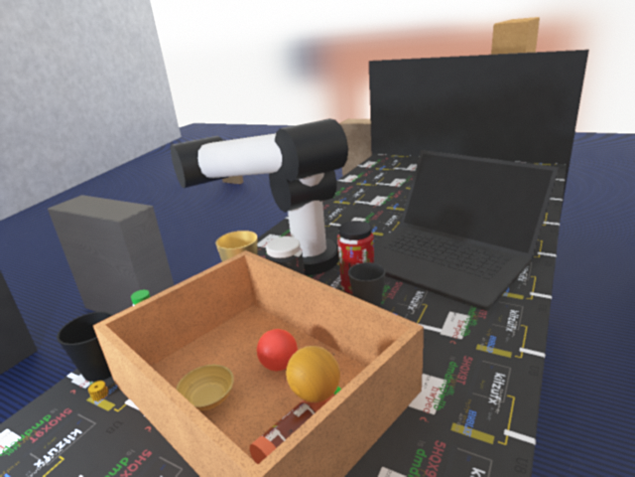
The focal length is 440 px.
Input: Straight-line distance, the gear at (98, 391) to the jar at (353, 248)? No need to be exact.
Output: approx. 50cm
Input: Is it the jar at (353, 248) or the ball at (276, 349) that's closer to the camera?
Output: the ball
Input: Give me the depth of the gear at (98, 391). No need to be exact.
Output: approx. 69cm
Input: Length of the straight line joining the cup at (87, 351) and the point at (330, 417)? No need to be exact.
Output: approx. 44cm
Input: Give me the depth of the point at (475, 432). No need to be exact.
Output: approx. 58cm
